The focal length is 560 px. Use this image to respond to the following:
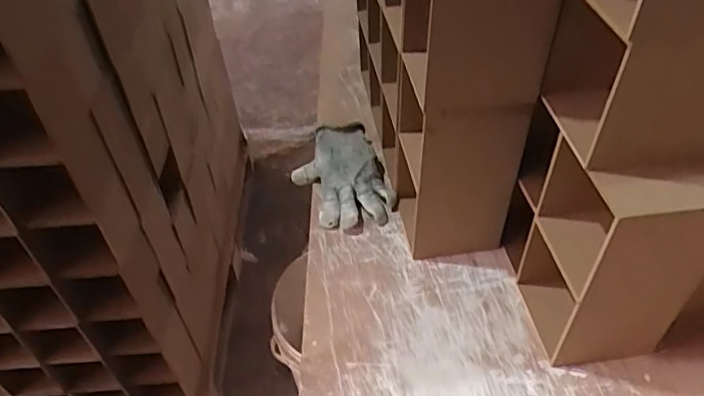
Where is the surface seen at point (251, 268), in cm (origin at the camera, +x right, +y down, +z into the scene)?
(-30.2, 21.2, 165.9)

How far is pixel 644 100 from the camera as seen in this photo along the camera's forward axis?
41.7 centimetres

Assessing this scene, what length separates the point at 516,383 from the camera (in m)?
0.555

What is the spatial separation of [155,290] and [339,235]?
16.53 inches

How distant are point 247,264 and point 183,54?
0.629 m

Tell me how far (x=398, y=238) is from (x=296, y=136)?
1.513 metres

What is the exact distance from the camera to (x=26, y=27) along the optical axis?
883 mm

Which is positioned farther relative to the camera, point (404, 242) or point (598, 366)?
point (404, 242)

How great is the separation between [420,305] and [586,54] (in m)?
0.314

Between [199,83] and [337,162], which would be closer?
[337,162]

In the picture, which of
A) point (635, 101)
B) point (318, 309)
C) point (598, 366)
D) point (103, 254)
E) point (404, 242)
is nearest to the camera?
point (635, 101)

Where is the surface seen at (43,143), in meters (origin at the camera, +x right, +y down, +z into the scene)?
(-0.385, -0.067, 0.698)

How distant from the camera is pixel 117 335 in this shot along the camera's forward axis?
3.241 feet

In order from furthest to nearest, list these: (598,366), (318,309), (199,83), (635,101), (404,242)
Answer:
(199,83) → (404,242) → (318,309) → (598,366) → (635,101)

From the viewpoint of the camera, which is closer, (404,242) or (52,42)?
(404,242)

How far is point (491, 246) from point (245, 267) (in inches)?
43.55

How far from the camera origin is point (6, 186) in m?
0.732

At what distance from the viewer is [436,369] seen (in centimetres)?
57.0

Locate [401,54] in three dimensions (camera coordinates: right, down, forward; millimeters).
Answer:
(52, -151, 595)

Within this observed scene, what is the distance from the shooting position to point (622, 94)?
410 mm

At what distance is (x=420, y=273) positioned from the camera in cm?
66.9

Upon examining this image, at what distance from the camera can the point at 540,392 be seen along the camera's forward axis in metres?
0.550

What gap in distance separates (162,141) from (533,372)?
921 mm
